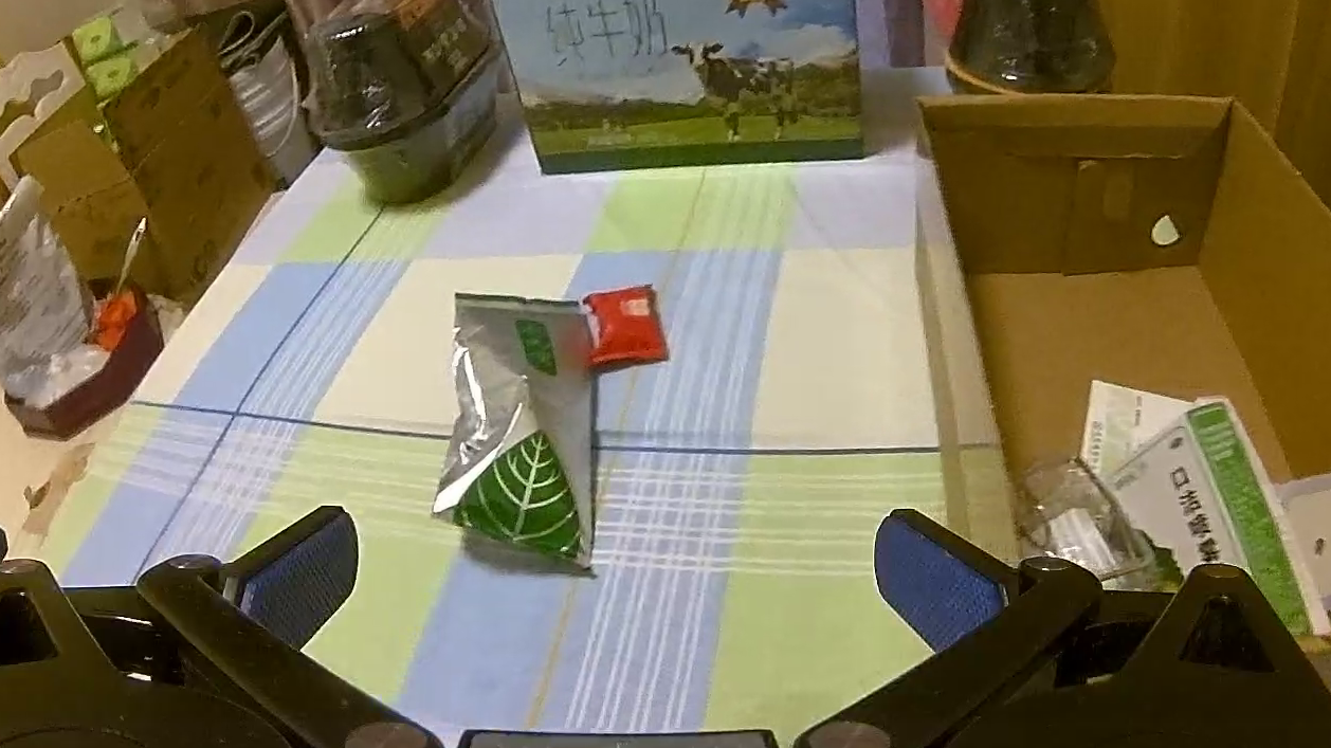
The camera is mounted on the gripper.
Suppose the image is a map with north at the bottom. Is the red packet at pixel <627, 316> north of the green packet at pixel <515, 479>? no
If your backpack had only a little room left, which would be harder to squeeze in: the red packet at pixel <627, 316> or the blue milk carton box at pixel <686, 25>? the blue milk carton box
